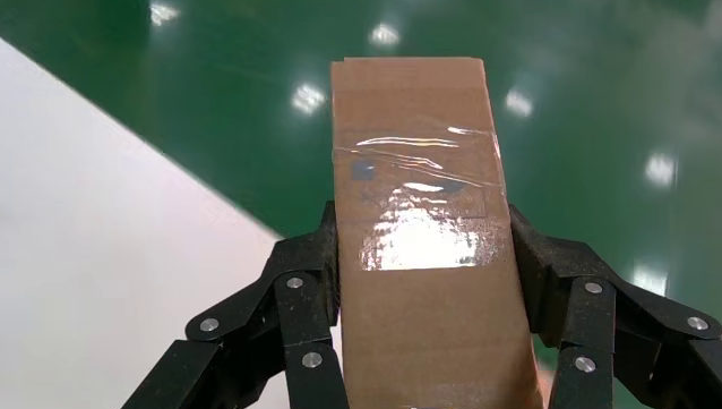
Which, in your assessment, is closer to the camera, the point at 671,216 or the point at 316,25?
the point at 671,216

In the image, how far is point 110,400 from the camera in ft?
1.98

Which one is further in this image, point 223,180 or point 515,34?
point 515,34

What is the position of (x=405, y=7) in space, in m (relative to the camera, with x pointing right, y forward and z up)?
(0.104, 1.134, 0.452)

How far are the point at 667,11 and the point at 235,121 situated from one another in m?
1.14

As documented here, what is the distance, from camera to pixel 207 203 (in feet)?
2.55

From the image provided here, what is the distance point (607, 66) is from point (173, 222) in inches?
37.85

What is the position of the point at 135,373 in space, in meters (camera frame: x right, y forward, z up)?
(-0.278, 0.621, -0.208)

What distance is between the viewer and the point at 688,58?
1135mm

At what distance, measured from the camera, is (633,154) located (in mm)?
935

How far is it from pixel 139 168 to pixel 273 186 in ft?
0.69

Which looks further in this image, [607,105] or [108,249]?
[607,105]

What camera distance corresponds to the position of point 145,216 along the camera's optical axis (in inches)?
29.63

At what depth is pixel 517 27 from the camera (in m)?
1.13

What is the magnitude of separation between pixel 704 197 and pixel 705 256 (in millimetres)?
138

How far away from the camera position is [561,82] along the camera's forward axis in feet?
3.40

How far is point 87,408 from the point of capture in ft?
1.95

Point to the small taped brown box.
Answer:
(419, 241)
